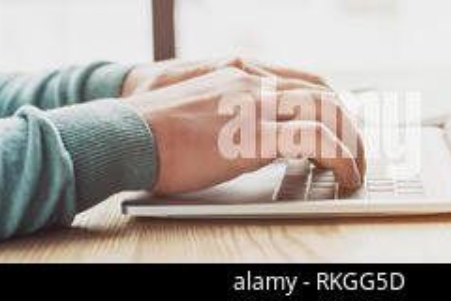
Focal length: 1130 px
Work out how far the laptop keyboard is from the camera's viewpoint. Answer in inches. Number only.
32
